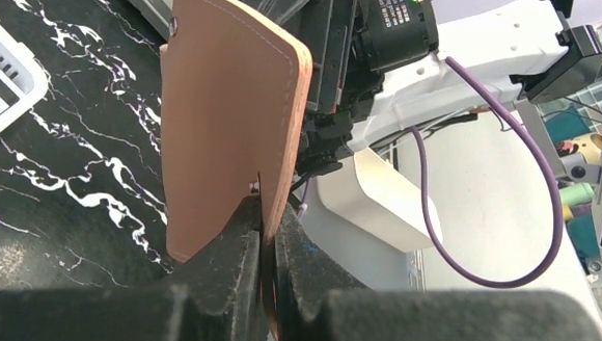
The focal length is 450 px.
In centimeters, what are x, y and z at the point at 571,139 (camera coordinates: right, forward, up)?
(164.9, 282.5, 19.0)

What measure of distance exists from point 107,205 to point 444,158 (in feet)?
9.29

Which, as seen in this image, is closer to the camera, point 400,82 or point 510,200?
point 400,82

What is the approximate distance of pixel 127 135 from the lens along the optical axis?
0.45 m

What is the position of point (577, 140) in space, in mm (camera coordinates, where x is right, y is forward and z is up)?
(1660, 2780, 181)

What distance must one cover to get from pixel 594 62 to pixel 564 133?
9.265ft

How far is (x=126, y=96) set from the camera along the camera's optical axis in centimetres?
47.0

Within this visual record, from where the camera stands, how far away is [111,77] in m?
0.46

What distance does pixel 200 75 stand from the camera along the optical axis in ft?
0.45

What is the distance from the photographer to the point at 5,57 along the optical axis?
0.34 metres

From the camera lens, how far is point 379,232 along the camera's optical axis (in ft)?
2.73

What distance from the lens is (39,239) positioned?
0.34m

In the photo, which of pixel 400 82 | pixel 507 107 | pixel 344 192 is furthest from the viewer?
pixel 344 192

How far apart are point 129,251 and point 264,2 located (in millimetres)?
287

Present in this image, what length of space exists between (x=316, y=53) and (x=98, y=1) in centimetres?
35.5

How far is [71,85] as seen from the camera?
0.41 metres

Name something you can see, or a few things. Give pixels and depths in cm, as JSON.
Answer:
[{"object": "salmon-pink card holder", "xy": [225, 107], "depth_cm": 12.7}]

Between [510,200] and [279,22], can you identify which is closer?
[279,22]
